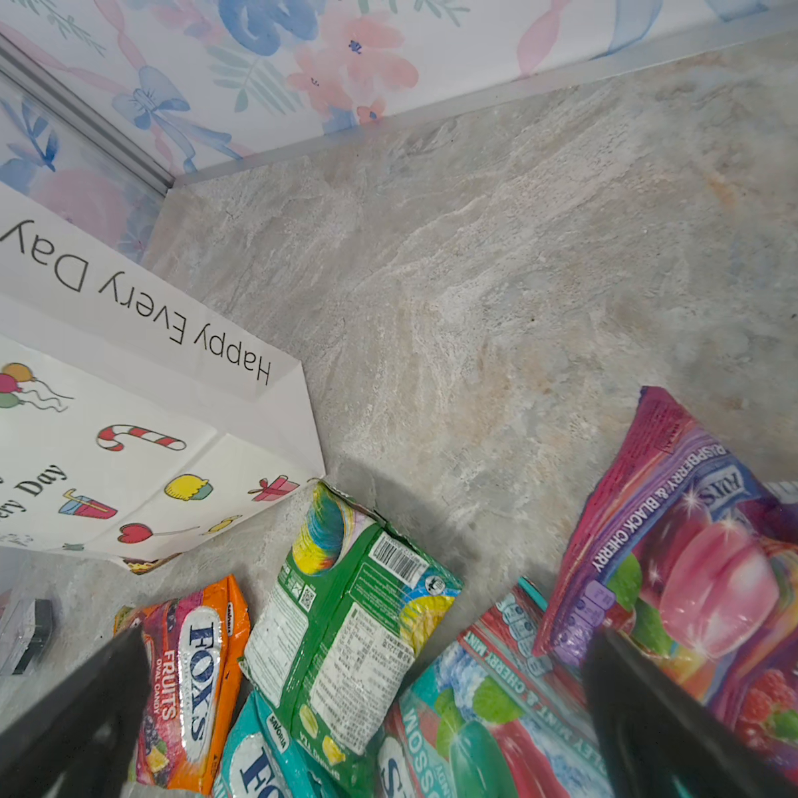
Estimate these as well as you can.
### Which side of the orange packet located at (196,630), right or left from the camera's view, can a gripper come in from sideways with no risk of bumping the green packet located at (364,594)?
left

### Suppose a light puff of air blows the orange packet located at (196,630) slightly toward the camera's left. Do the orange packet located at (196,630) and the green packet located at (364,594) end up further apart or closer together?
further apart

